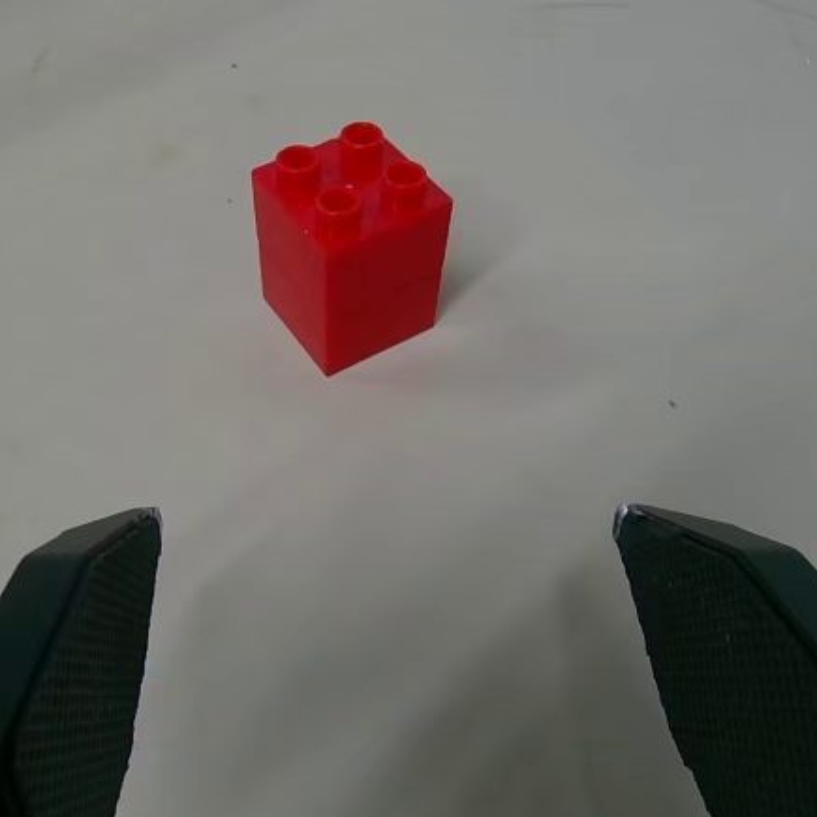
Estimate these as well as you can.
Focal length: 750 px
* **required jaw opening for the red cube:** 5 centimeters.
* **sensor-to-red cube distance:** 14 centimeters.
